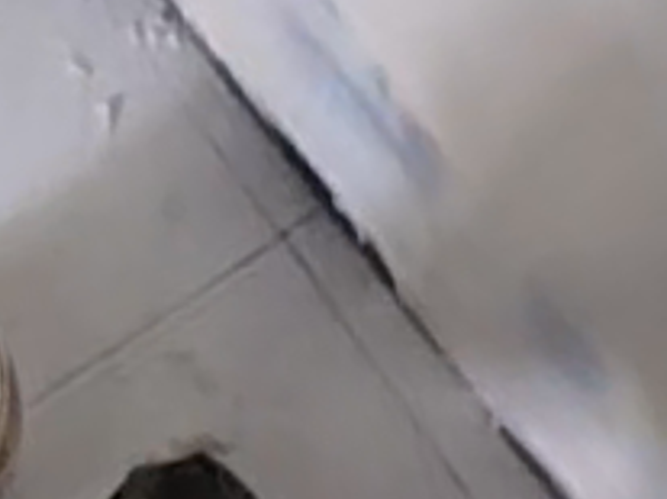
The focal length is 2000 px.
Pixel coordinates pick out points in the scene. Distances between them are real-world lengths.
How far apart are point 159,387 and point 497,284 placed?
1.021 ft

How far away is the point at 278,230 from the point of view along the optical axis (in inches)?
61.62

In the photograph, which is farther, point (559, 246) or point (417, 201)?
point (417, 201)

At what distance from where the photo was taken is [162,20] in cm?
158.5

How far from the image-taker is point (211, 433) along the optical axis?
4.885 ft

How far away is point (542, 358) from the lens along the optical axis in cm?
130.6

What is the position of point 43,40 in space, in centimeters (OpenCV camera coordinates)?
(-23.1, -16.7, 158.7)

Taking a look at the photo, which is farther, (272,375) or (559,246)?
(272,375)

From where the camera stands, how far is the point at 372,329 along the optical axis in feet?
5.114

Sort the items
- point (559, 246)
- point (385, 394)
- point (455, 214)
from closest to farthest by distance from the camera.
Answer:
point (559, 246)
point (455, 214)
point (385, 394)

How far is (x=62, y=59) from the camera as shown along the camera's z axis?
158.6cm

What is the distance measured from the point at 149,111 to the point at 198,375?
22.3 cm

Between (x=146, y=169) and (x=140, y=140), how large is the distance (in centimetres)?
2.4

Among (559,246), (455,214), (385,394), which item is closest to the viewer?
(559,246)

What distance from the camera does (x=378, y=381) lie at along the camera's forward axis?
5.126 feet

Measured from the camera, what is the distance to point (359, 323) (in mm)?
1561

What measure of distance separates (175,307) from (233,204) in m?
0.093

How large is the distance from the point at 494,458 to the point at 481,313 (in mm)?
209

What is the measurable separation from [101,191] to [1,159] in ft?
0.276

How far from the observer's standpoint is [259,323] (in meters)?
1.571

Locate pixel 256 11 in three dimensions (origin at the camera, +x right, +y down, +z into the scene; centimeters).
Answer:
(-5.8, -17.6, 148.7)

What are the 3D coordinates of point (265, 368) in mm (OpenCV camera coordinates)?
(-53, 94, 1569)

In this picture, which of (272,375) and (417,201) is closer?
(417,201)
